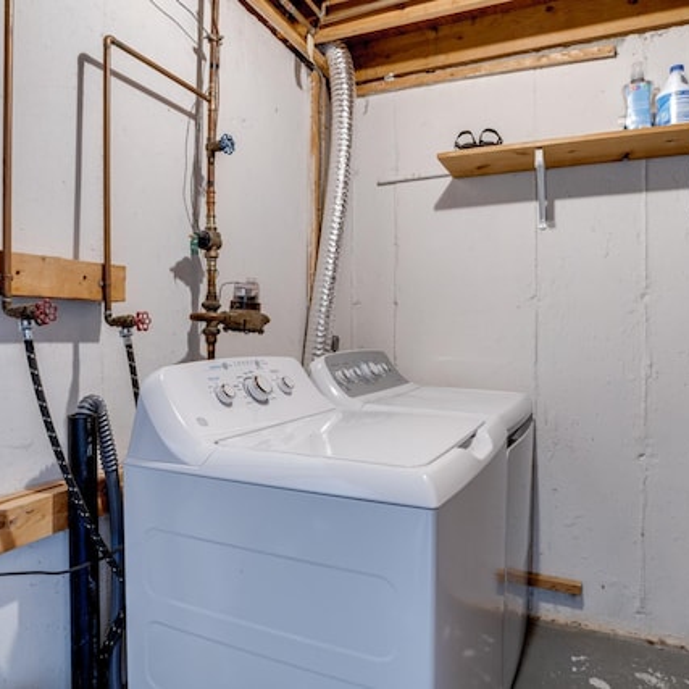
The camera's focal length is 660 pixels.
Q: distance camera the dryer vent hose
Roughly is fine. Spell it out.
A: two hundred fifty-eight centimetres
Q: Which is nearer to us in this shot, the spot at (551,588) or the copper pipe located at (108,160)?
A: the copper pipe located at (108,160)
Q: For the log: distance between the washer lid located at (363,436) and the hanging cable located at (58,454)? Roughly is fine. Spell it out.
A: sixty-eight centimetres
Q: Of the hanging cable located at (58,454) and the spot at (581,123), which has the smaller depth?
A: the hanging cable located at (58,454)
